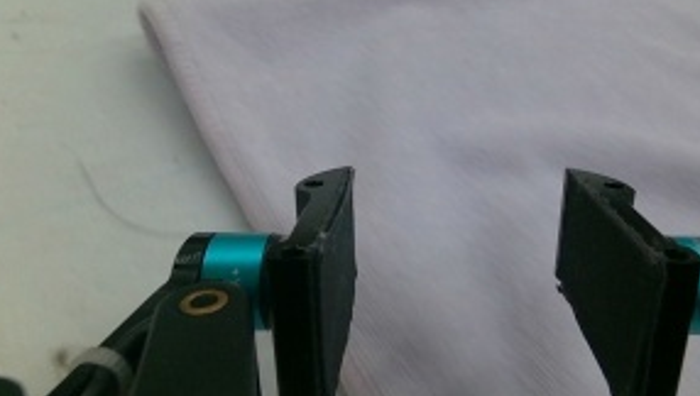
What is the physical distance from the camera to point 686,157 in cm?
19.0

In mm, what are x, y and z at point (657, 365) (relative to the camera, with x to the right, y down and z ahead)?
(42, 23, 69)

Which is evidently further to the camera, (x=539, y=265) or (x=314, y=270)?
(x=539, y=265)

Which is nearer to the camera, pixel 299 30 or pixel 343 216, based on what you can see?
pixel 343 216

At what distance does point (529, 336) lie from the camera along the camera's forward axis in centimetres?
13.8

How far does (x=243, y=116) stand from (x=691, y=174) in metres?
0.161

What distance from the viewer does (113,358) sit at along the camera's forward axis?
0.222 ft

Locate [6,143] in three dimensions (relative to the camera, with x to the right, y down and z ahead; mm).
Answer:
(-92, -15, 152)

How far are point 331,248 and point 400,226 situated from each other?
0.253 feet

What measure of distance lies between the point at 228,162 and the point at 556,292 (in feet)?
0.334

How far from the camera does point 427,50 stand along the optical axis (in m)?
0.206

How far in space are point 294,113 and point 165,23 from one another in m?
0.055

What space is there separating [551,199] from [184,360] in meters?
0.138

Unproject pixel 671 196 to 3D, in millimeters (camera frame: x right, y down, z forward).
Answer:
(115, 0, 178)

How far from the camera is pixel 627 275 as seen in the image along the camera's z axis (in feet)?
0.242

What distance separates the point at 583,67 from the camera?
0.216 metres

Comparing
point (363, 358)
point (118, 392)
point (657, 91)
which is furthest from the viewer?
point (657, 91)

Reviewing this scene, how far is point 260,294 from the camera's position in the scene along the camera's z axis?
0.078m

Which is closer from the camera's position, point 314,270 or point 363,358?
point 314,270

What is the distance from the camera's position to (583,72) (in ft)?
0.704

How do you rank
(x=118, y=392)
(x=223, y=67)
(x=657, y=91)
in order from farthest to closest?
(x=657, y=91), (x=223, y=67), (x=118, y=392)

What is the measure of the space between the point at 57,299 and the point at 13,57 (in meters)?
0.087

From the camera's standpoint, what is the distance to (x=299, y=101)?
0.179m
